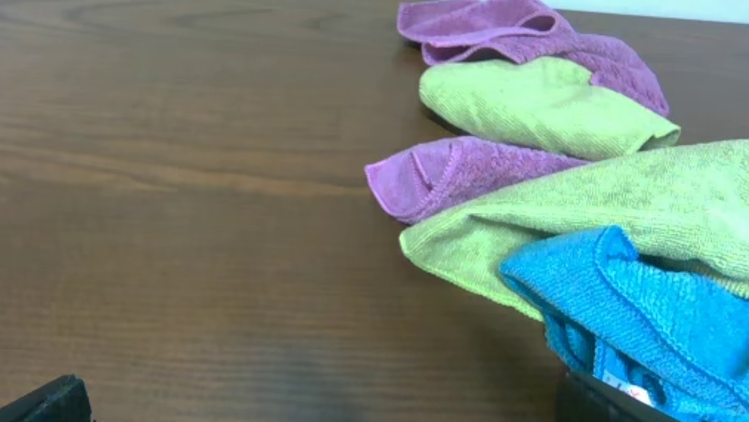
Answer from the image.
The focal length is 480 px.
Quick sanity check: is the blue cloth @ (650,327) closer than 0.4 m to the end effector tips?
yes

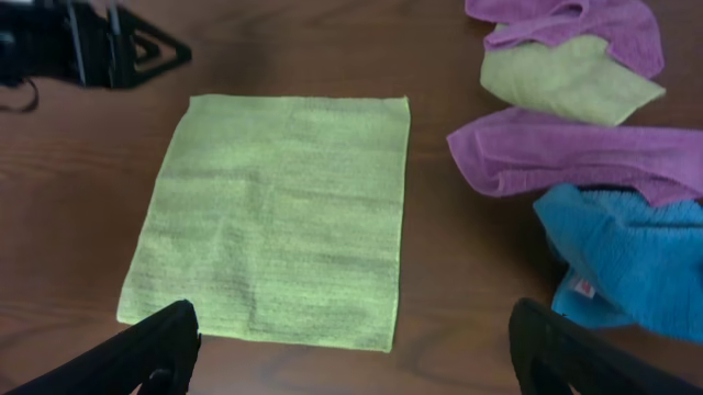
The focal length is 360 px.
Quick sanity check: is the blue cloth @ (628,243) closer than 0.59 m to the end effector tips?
yes

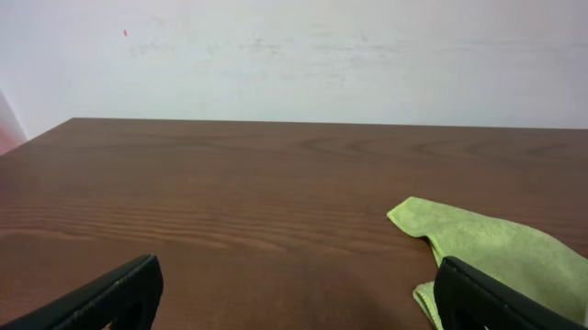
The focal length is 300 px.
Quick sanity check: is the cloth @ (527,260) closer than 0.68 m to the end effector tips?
yes

